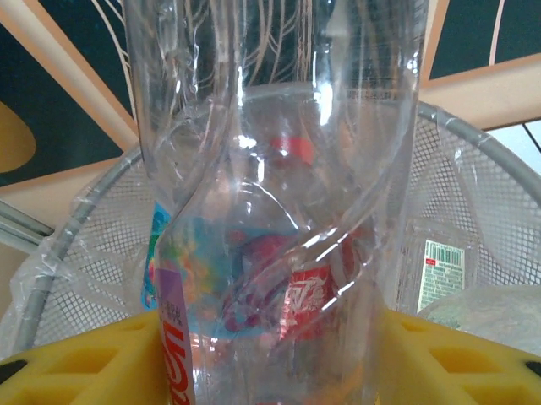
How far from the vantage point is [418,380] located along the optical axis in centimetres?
6.4

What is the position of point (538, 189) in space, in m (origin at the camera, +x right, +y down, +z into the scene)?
(0.120, -0.007, 0.147)

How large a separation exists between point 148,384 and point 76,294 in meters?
0.141

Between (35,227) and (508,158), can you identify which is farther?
(35,227)

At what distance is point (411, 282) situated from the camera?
0.177m

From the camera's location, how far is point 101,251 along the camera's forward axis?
0.651 ft

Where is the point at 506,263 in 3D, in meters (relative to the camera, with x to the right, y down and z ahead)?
(0.119, 0.030, 0.166)

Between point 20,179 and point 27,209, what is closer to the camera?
point 20,179

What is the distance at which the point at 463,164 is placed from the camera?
0.558ft

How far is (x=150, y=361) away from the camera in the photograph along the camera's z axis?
73 mm

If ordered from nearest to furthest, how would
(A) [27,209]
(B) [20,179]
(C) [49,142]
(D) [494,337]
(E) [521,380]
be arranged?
(E) [521,380] < (D) [494,337] < (C) [49,142] < (B) [20,179] < (A) [27,209]

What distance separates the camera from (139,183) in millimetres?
209

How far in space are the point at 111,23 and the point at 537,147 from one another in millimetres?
533

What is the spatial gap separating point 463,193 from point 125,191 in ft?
0.636

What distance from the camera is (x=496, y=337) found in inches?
5.95

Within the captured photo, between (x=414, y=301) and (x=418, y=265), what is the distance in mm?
20

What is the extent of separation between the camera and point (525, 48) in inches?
14.78

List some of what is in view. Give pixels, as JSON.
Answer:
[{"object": "clear bottle", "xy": [279, 169]}]
